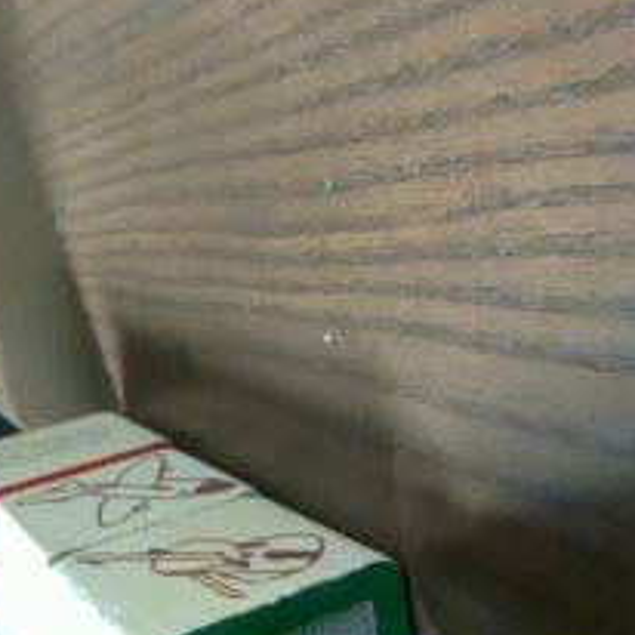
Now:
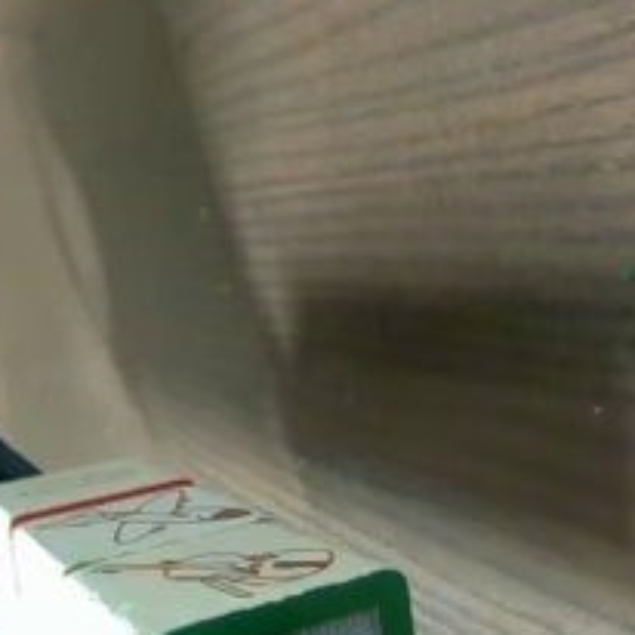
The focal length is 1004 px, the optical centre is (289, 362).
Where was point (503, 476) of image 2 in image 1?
[270, 418]
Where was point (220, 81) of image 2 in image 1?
[20, 23]
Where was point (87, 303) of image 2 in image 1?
out of view
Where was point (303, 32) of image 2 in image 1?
out of view
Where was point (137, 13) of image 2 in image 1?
out of view
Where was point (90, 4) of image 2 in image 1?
out of view
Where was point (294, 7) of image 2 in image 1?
out of view
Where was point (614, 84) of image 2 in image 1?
out of view
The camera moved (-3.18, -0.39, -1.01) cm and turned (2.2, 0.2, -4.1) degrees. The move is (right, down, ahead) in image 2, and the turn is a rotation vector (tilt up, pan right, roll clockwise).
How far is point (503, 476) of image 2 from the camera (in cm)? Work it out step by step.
Match in image 1: (270, 418)
Lens distortion: small
With the camera's turn undone = (270, 418) rotated by (-2.2, -0.2, 4.1) degrees = (261, 455)
Disparity in x = 261 − 503 = -242 px
Pixels from centre = 261 − 289 = -28 px
Depth = (focal length × move right − pixels from centre × move ahead) / disparity = (1004 × (-3.18) − (-28) × (-1.01)) / (-242) = (-3192.72 − 28.28) / (-242) = -3221 / (-242) = 13.3 cm
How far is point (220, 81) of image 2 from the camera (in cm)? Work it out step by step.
Match in image 1: (20, 23)
Lens distortion: small
With the camera's turn undone = (20, 23) rotated by (-2.2, -0.2, 4.1) degrees = (43, 47)
Disparity in x = 43 − 220 = -177 px
Pixels from centre = 43 − 289 = -246 px
Depth = (focal length × move right − pixels from centre × move ahead) / disparity = (1004 × (-3.18) − (-246) × (-1.01)) / (-177) = (-3192.72 − 248.46) / (-177) = -3441.18 / (-177) = 19.4 cm
